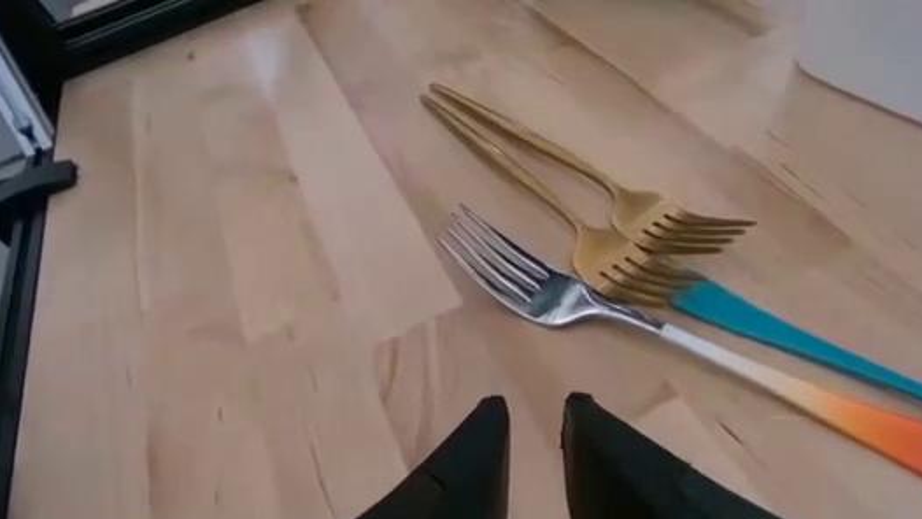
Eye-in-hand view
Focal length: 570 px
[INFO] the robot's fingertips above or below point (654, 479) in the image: above
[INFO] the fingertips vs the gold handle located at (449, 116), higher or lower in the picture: lower
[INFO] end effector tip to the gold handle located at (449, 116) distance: 9.5 in
